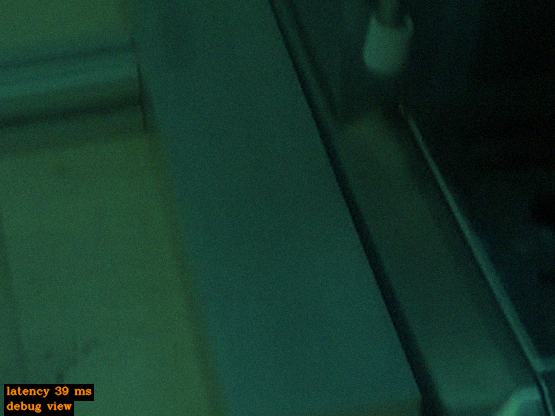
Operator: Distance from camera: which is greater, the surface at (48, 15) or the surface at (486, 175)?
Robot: surface at (48, 15)
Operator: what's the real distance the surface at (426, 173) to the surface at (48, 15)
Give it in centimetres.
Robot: 21.9
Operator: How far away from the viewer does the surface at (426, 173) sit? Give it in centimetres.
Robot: 37.7
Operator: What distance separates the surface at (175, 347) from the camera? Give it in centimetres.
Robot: 39.0
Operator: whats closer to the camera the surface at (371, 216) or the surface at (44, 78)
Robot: surface at (371, 216)
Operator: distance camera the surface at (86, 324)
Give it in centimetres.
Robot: 39.7
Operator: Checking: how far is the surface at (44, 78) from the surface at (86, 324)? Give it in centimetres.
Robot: 10.6
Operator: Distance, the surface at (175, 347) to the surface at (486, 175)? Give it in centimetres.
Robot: 10.9
